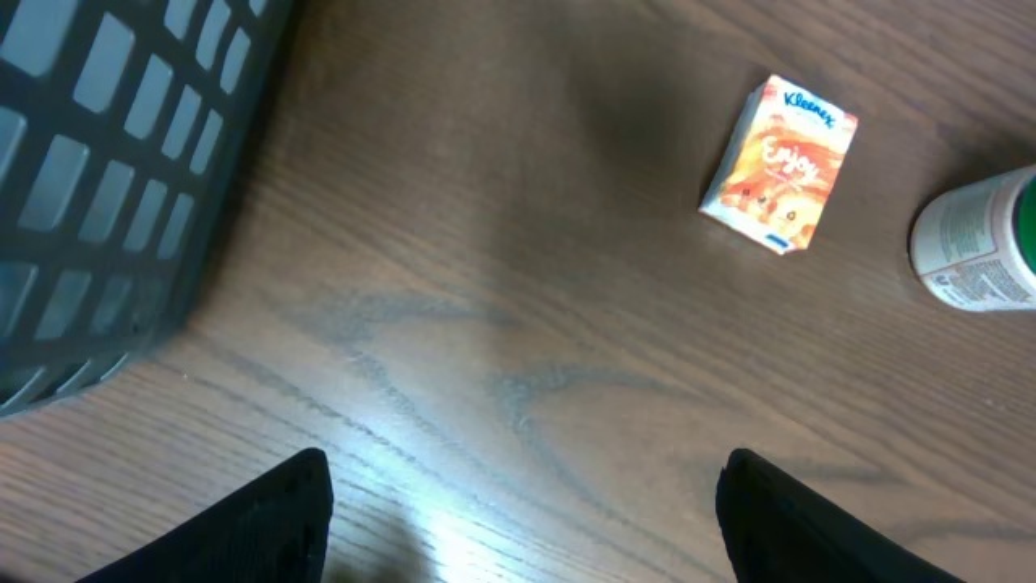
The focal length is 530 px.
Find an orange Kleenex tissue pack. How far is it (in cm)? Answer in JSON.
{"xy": [771, 187], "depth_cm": 24.9}
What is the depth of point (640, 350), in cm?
26.9
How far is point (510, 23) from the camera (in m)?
0.279
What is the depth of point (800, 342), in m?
0.275
